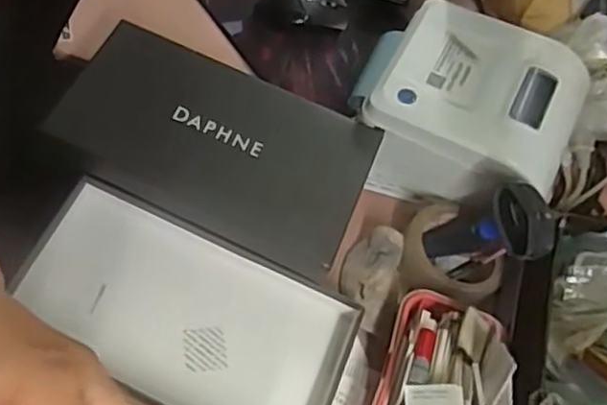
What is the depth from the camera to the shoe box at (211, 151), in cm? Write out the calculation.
Edge pixels: (70, 87), (352, 215)
True span across the view ≈ 30.5 cm
Span in the image = √((352 - 70)² + (215 - 87)²) = 310 px
Focal length ≈ 670 px
Distance from the camera = focal length × true span / span in the image = 670 × 30.5 / 310 = 65.9 cm
